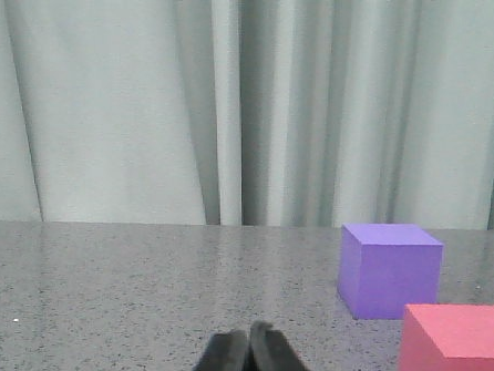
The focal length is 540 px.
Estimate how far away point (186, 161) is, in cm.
64.8
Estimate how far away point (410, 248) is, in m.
0.40
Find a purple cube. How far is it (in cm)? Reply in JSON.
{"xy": [391, 260], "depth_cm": 39.9}
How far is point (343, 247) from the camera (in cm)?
44.8
